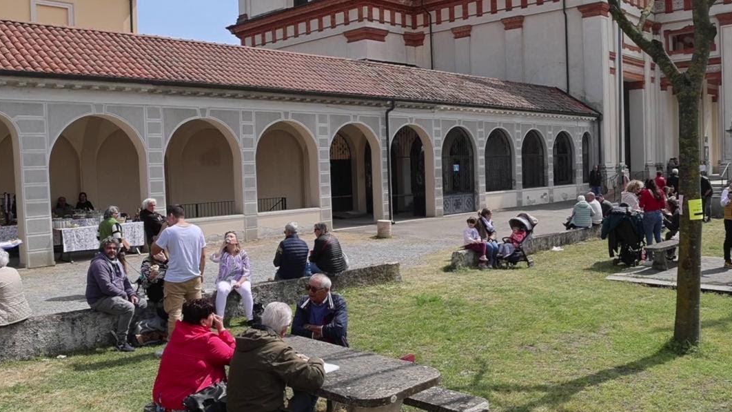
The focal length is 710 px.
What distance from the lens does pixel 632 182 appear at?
559 inches

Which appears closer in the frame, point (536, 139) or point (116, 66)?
point (116, 66)

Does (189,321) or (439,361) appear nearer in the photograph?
(189,321)

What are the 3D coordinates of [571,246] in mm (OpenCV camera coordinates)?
(4358, 849, 14927)

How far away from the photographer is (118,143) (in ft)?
62.5

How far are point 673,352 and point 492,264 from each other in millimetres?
6043

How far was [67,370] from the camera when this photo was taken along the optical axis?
7.09 metres

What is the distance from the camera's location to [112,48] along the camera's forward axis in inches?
648

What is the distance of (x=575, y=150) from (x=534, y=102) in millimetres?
3339

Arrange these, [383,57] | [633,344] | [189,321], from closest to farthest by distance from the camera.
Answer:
[189,321] → [633,344] → [383,57]

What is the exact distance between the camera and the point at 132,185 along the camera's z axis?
63.6 feet

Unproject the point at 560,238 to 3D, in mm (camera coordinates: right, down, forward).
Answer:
(4102, 682, 14797)

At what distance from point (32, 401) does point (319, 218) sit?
13.3 metres

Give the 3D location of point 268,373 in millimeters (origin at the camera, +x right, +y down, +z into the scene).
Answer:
(-591, 1016, 4319)

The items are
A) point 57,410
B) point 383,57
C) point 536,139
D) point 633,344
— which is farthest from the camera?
point 383,57

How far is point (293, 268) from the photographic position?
32.0 feet

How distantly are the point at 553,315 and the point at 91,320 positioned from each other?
532 cm

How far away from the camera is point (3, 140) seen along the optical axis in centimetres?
1723

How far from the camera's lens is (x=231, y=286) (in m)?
8.59

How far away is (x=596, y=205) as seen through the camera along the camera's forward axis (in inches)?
650

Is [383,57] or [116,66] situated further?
[383,57]

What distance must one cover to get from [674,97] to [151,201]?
1238 inches

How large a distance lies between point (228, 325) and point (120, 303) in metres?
1.46
